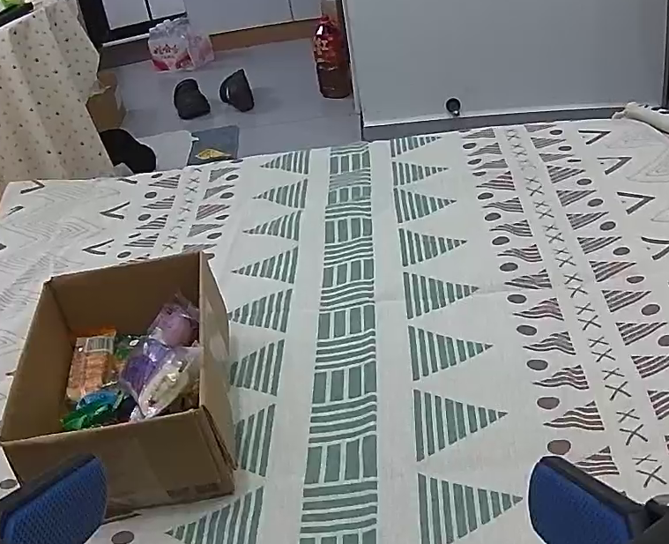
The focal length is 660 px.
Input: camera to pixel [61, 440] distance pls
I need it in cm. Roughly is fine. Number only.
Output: 40
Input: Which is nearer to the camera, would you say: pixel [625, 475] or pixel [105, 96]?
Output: pixel [625, 475]
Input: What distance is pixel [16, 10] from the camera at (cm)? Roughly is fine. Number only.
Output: 104
